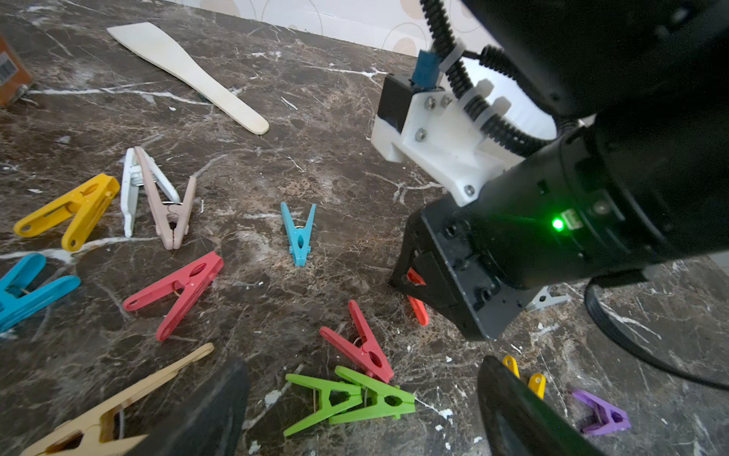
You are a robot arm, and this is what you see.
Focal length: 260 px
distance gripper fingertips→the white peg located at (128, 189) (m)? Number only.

0.206

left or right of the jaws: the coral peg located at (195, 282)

left

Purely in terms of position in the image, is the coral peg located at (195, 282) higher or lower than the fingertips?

higher

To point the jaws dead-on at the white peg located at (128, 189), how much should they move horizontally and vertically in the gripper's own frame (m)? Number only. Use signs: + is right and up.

-0.169, 0.027

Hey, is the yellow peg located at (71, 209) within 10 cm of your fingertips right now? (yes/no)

no

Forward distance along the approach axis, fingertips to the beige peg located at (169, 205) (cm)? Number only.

10.8

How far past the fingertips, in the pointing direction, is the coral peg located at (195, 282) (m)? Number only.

0.071

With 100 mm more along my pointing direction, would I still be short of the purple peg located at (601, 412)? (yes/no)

no

